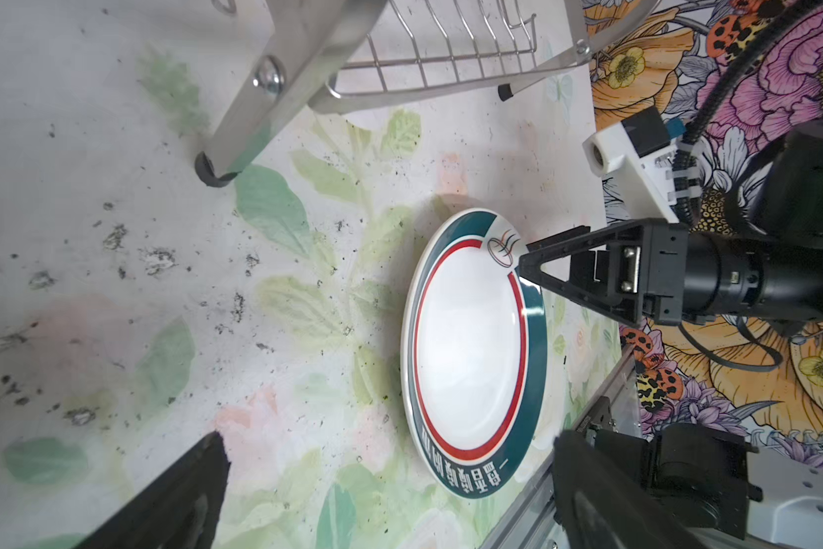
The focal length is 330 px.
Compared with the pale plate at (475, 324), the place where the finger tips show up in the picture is lower.
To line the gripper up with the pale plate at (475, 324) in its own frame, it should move 6.8 cm to the right and 8.1 cm down.
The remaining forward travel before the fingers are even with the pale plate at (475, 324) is 16.7 cm.
